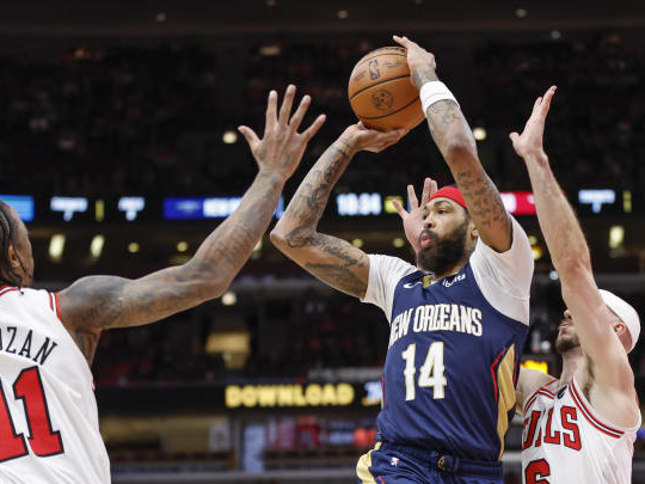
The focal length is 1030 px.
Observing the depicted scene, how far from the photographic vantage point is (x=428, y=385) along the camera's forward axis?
4255 mm

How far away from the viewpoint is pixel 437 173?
23.2 metres

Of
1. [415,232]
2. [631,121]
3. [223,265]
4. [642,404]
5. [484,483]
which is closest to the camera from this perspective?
[223,265]

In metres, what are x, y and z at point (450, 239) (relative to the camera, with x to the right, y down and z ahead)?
(0.58, -0.01, 4.66)

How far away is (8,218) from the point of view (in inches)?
131

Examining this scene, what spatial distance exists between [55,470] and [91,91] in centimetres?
2387

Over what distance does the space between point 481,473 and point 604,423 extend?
706 mm

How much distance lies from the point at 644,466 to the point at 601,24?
12.2 m

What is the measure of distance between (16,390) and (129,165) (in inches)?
839

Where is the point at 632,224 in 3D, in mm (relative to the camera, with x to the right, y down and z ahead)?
(6686, -387, 22188)

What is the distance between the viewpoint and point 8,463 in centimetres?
308

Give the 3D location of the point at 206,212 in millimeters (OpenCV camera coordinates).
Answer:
(-2506, -643, 22205)

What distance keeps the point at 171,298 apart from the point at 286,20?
2522cm

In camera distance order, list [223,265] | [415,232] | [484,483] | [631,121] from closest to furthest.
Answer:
[223,265], [484,483], [415,232], [631,121]

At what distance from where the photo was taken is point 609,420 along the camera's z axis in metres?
4.50

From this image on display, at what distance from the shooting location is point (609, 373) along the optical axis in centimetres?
444

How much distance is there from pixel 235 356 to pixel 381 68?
19.7m

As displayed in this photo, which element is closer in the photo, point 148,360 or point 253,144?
point 253,144

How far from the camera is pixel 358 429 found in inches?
887

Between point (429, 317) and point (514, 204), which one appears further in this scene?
point (514, 204)

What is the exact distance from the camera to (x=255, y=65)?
1048 inches

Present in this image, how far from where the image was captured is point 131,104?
25627 millimetres

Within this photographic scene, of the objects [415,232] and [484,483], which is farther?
[415,232]
